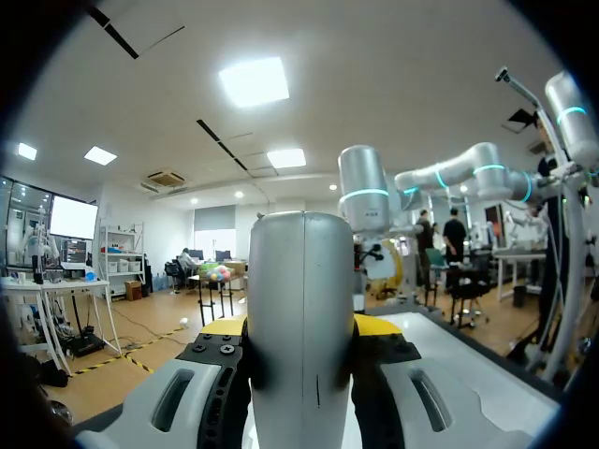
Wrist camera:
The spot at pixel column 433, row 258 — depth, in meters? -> 2.138
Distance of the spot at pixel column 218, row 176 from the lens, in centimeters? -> 374.7
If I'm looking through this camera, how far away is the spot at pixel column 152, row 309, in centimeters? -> 254.4
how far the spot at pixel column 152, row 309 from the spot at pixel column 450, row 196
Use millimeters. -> 6959
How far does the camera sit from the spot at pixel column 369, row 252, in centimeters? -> 35.9
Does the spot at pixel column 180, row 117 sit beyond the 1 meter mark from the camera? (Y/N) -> Y
